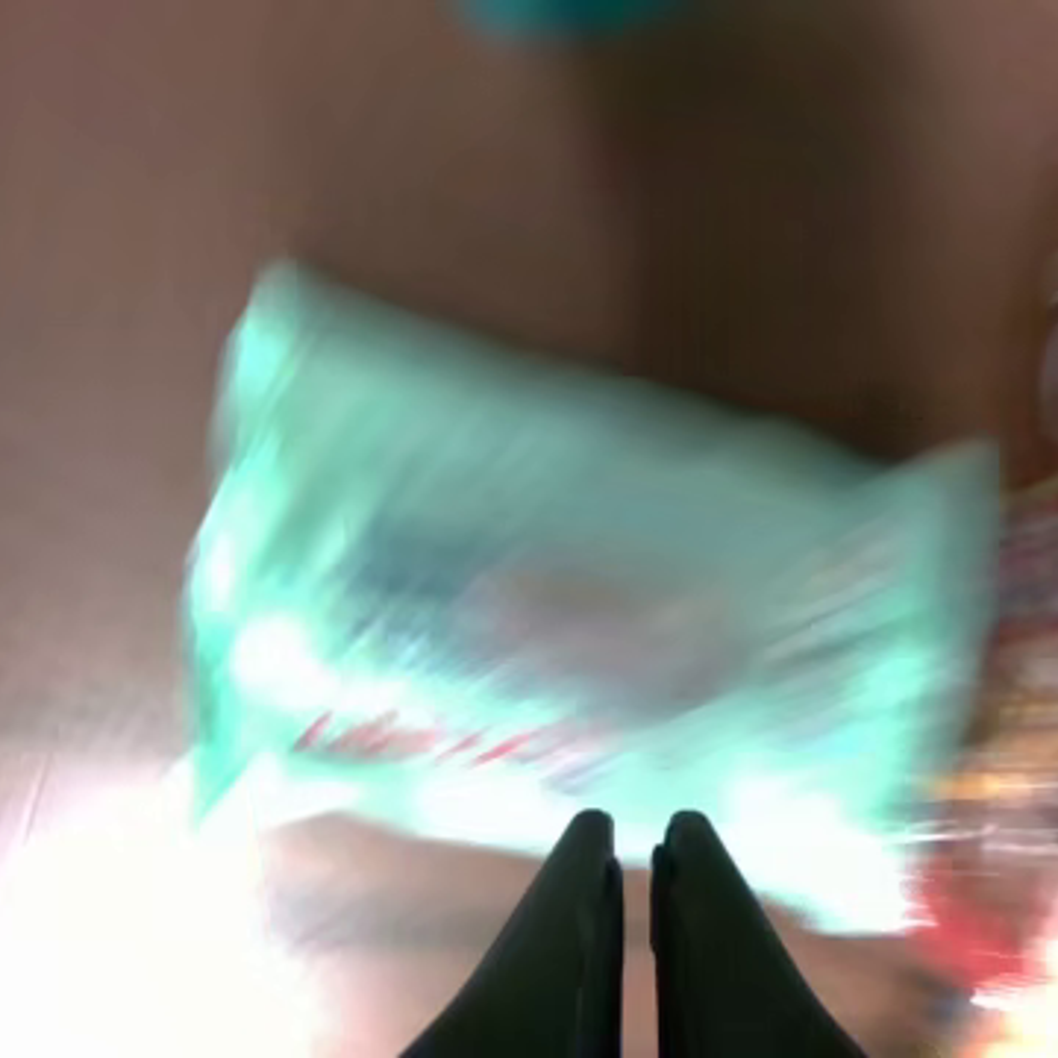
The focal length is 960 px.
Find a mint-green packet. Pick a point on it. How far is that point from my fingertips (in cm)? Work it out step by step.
Where the fingertips would meet: at (620, 868), depth: about 9.5 cm
Mint-green packet: at (568, 598), depth: about 16.1 cm
Ahead = object depth - fingertip depth = 16.1 - 9.5 = 6.6 cm
Right of the fingertips: about -0.9 cm
Down from the fingertips: about -2.2 cm
Straight-line distance = sqrt(ahead^2 + right^2 + down^2) = sqrt(6.6^2 + (-0.9)^2 + (-2.2)^2) = 7.0 cm
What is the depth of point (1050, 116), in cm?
18.9
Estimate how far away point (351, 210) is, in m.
0.158
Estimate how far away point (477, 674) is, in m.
0.159
